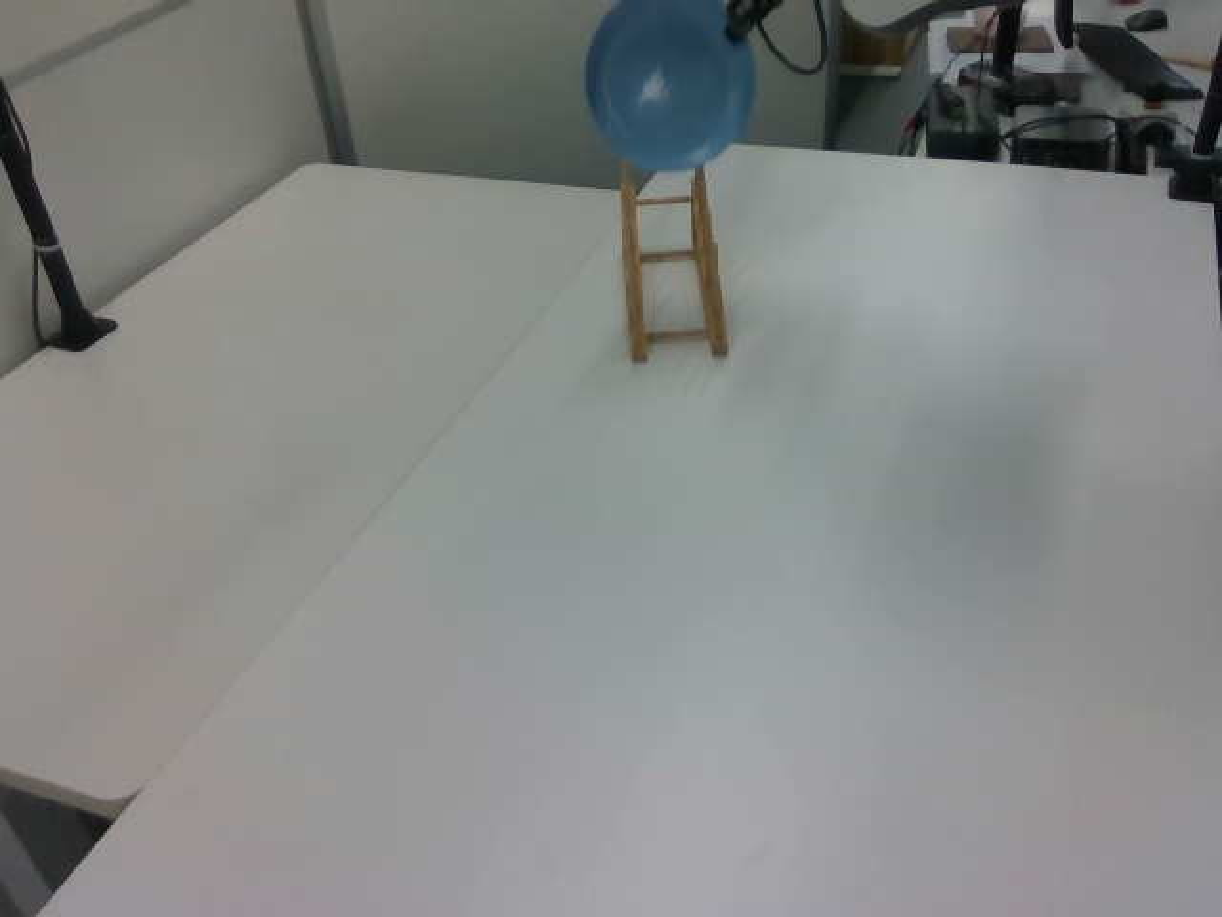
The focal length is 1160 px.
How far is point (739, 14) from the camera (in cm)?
120.8
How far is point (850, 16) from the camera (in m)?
1.04
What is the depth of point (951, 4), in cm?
98.3
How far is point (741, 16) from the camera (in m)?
1.21
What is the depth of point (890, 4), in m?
1.00
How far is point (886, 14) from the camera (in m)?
1.01
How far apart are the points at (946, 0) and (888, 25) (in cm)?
5.6
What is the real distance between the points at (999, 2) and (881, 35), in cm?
11.6
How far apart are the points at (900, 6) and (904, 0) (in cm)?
0.6
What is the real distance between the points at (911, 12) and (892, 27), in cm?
2.5
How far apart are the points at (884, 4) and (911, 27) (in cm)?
3.6
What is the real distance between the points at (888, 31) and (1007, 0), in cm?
10.9
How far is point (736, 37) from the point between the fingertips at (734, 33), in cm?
2.3
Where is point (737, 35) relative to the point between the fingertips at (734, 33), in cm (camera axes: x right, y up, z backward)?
0.2, -1.0, 2.1
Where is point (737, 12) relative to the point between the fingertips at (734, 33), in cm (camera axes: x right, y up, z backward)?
-0.7, -1.7, 10.7
